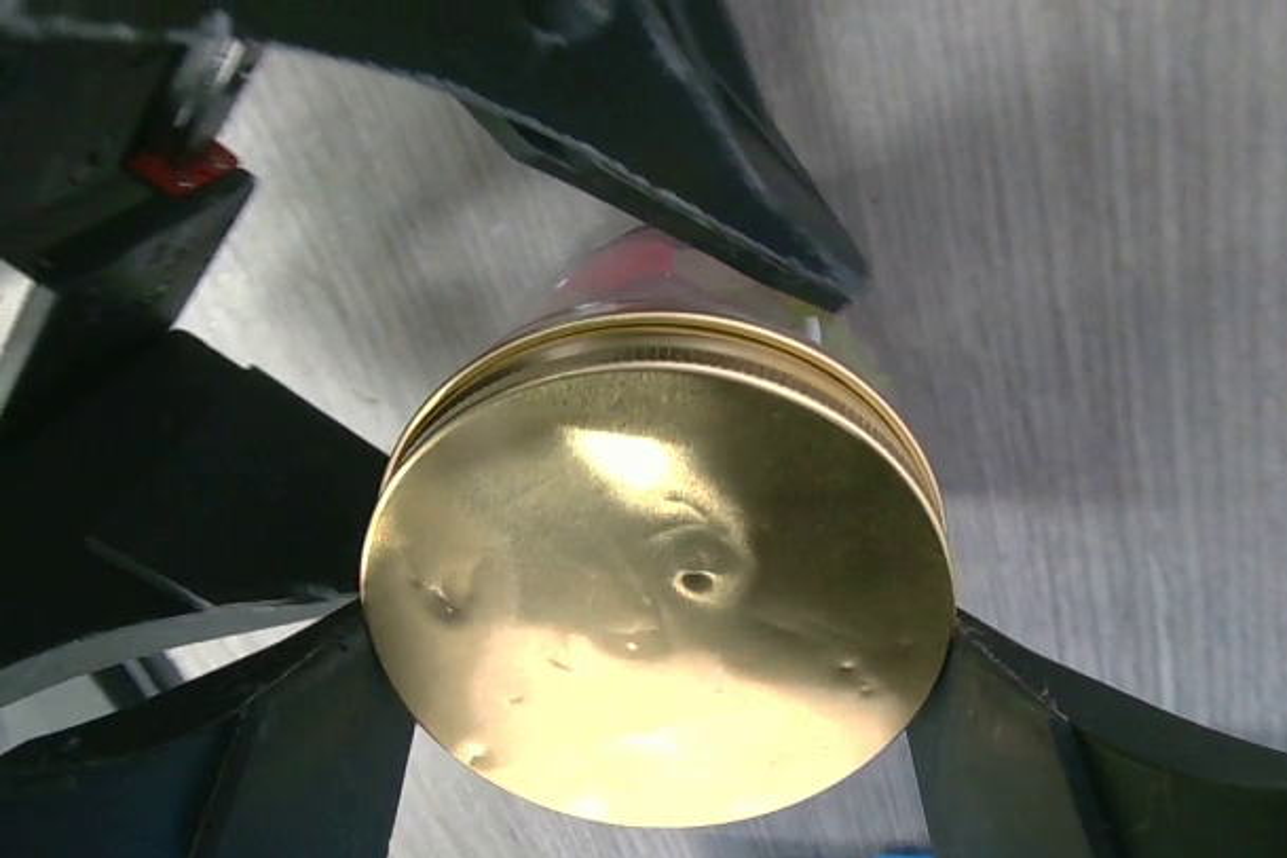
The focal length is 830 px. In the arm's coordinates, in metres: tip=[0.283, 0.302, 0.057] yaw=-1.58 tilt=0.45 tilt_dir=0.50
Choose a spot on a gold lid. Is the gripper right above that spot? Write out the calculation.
Gold lid: pixel (660, 575)
Spot straight below the gripper: (663, 606)
Offset right in the picture ≈ 0.007 m
Offset up in the picture ≈ 0.026 m
Picture right, in the arm's axes = (cos(yaw), sin(yaw)) = (cos(-1.58), sin(-1.58)) = (-0.009, -1.000)
Picture up, in the arm's axes = (-sin(yaw), cos(yaw)) = (1.000, -0.009)
Move = offset right · picture right + offset up · picture up = 0.007 · (-0.009, -1.000) + 0.026 · (1.000, -0.009) = (0.026, -0.007) m
New position = tip + move = (0.283, 0.302) + (0.026, -0.007) = (0.309, 0.295) m
Distance to move = √(0.026² + (-0.007)²) = 0.027 m
Lined up (within 0.02 m)? 0.027 ≥ 0.02, so no
